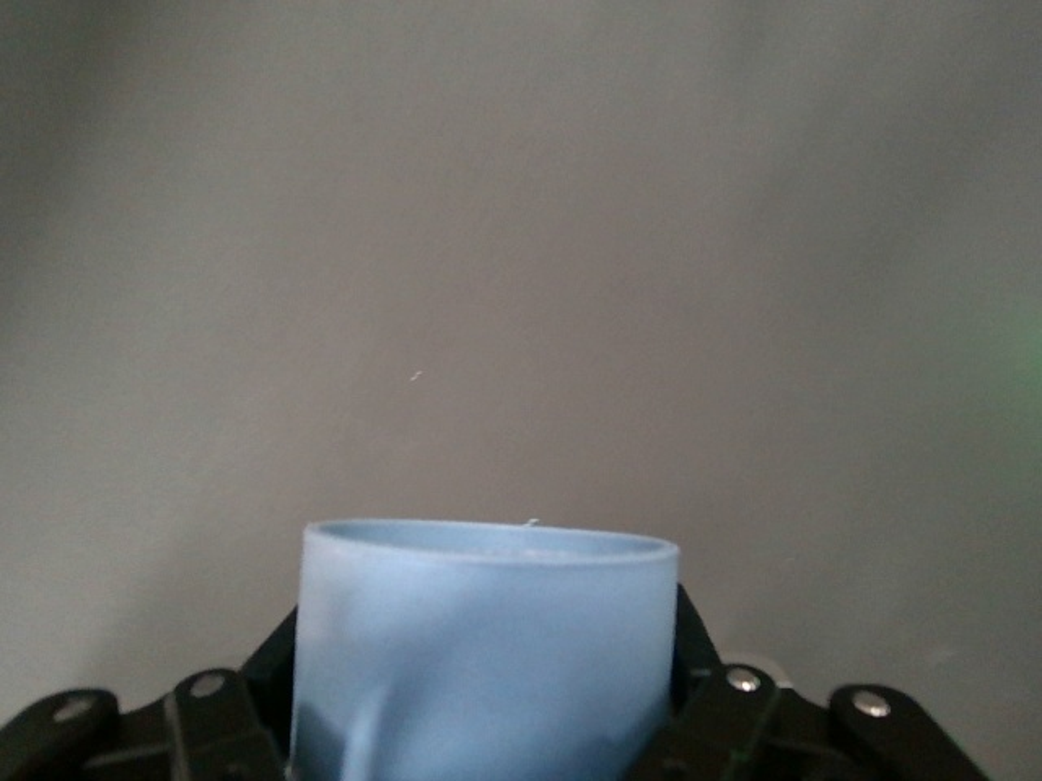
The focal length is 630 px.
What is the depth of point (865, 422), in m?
0.51
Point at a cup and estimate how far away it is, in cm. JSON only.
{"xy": [472, 651], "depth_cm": 9.6}
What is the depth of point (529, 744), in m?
0.10
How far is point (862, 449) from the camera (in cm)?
51.3
